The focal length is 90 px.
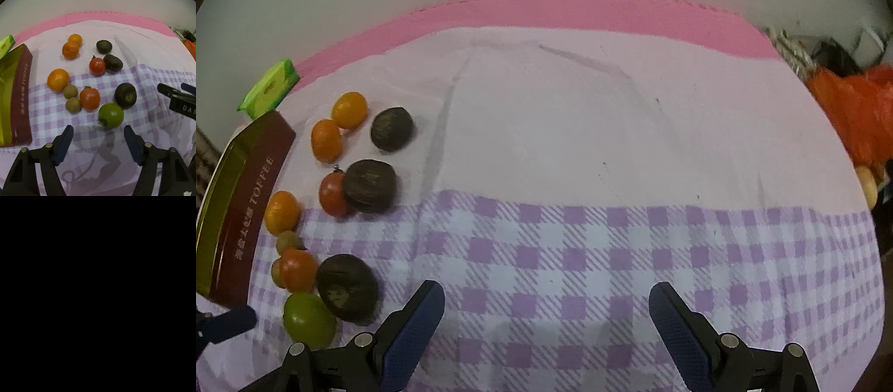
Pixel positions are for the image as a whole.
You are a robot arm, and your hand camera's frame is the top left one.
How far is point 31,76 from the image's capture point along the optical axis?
0.552 ft

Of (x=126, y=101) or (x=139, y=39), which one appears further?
(x=139, y=39)

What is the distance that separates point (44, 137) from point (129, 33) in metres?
0.352

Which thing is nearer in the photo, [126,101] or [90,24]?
[126,101]

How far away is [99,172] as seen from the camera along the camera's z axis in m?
0.113

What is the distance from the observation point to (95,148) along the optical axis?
0.128 metres

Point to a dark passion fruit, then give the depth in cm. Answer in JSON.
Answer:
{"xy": [125, 96], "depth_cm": 13.6}

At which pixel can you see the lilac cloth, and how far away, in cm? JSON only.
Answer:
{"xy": [143, 78], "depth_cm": 16.5}

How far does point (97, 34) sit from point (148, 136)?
284 mm

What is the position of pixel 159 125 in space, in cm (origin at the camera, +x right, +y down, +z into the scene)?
(11.6, 5.1, 14.2)

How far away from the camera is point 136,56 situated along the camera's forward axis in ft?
0.609

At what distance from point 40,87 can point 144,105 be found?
0.203m

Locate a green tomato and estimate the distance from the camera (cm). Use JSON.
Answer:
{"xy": [111, 115], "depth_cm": 11.8}

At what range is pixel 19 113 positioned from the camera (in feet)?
0.361

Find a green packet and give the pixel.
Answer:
[1, 47]

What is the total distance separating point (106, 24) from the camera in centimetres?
24.8

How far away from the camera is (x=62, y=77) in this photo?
137 millimetres

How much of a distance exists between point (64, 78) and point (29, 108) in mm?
94

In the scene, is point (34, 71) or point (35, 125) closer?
point (35, 125)

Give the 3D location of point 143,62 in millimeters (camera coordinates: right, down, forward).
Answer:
(110, -86, 194)

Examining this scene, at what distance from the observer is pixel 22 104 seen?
0.126 m

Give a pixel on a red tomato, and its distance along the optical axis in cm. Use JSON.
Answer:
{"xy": [90, 98], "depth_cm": 12.9}
